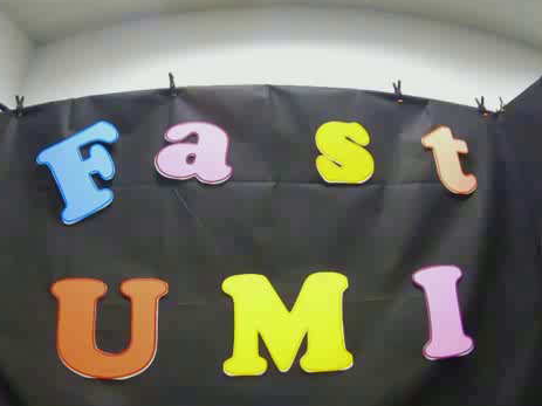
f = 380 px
point column 52, row 144 range from camera (centimeters) = 99.0
distance from camera to point column 390, row 226 (centimeters) = 101.6
range to point column 18, row 266 (centimeters) = 80.0
